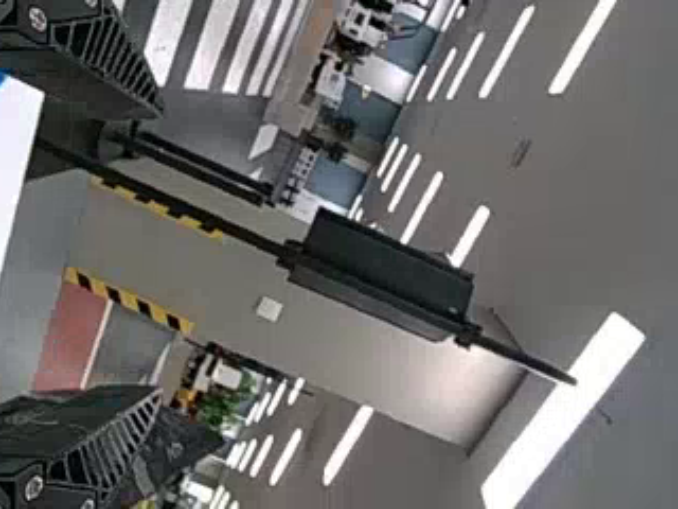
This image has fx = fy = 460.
### I'd like to know how much farther point (323, 20) is than point (403, 457) from where the camera is. Use m. Answer in JSON.
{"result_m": 2.97}

### I'd like to know how much farther point (331, 444) is than point (261, 60) from where the camera is. Use m. Answer in JSON.
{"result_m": 0.73}

### I'd like to know how much farther point (75, 321) is than point (367, 293) from where the camera is. Use m. Answer in JSON.
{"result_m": 1.30}

### what is distance of point (617, 376) to the camera
Use m. Answer in JSON.
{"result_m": 2.04}

